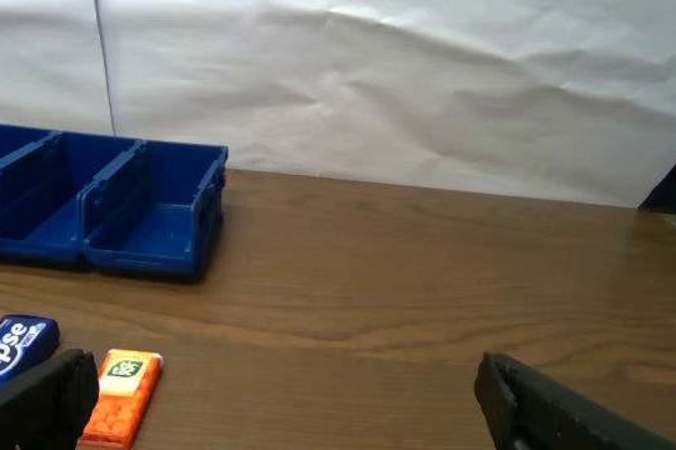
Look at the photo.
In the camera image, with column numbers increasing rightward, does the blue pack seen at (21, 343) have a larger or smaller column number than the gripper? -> Smaller.
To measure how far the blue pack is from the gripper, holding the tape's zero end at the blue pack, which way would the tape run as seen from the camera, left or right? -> Right.
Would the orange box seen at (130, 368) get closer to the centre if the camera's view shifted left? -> Yes.
